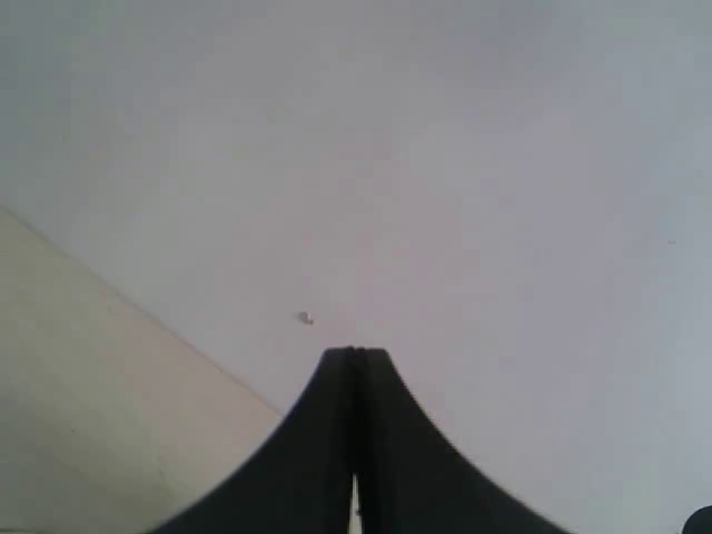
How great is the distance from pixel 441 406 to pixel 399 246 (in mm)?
233

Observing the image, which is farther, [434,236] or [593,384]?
[593,384]

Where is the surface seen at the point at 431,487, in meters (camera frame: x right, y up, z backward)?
(0.010, -0.030, -0.068)

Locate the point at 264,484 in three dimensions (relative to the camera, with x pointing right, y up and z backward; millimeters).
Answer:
(-11, -30, -68)

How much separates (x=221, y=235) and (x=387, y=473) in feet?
1.917

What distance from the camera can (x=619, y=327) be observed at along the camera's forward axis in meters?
0.701

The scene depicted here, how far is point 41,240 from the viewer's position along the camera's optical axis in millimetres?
626

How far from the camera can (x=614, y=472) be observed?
777 millimetres

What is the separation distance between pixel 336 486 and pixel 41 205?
64.5 cm

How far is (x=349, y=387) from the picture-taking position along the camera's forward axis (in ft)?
0.318

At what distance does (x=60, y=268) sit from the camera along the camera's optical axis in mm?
610

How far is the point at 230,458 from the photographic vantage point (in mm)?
565

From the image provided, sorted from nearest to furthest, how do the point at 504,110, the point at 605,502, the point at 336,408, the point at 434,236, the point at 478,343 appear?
the point at 336,408, the point at 504,110, the point at 434,236, the point at 478,343, the point at 605,502

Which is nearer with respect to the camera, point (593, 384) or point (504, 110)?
point (504, 110)

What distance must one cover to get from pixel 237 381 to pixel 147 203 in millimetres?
249

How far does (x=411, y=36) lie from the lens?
570 millimetres

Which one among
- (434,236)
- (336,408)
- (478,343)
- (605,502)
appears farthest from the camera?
(605,502)

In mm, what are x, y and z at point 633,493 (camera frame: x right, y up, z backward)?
(400, -359, -791)

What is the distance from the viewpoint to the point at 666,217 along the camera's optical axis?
2.144 feet

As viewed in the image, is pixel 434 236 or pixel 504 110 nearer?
pixel 504 110

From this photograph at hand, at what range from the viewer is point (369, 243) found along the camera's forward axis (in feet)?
2.121

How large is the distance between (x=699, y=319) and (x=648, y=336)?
0.066m

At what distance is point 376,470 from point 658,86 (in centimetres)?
64.9
